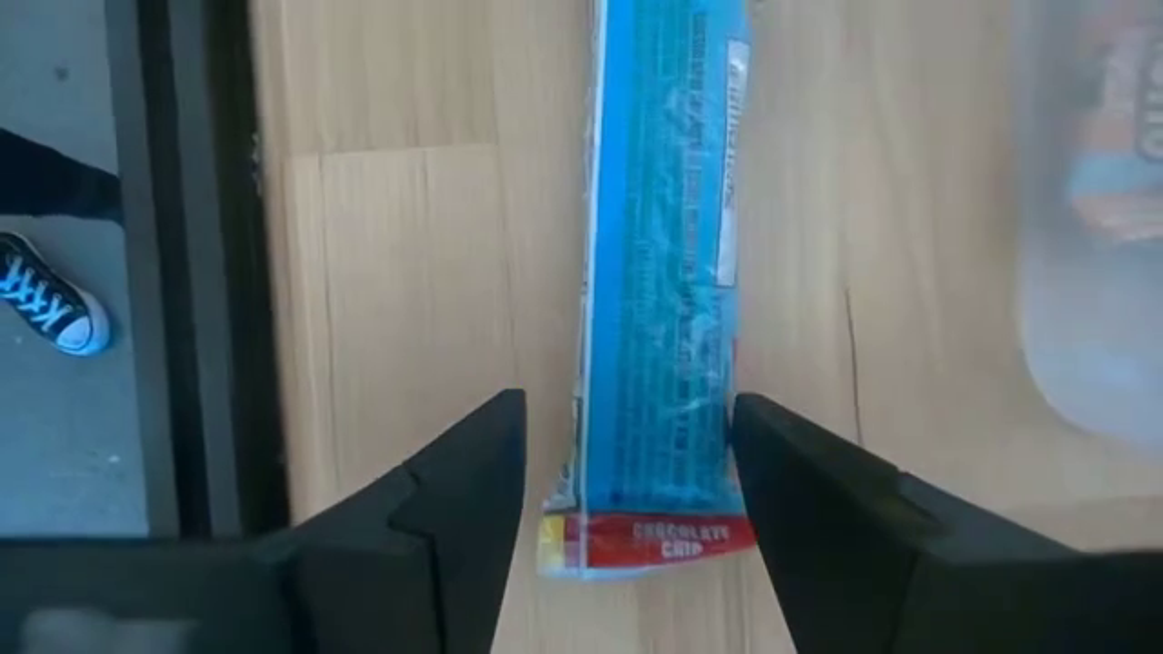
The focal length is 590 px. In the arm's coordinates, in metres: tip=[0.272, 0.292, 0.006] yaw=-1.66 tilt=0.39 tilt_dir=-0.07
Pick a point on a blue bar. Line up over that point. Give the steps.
Blue bar: at (658, 273)
Where the gripper would land: (635, 427)
Error right in the picture ≈ 0.004 m
Error up in the picture ≈ 0.027 m
Picture right, in the arm's axes = (cos(yaw), sin(yaw)) = (cos(-1.66), sin(-1.66)) = (-0.089, -0.996)
Picture up, in the arm's axes = (-sin(yaw), cos(yaw)) = (0.996, -0.089)
Move = error right × picture right + error up × picture up = 0.004 × (-0.089, -0.996) + 0.027 × (0.996, -0.089) = (0.027, -0.006) m
New position = tip + move = (0.272, 0.292) + (0.027, -0.006) = (0.299, 0.286) m
Length of the move = √(0.027² + (-0.006)²) = 0.028 m
Already lined up (within 0.02 m)? 0.028 ≥ 0.02, so no
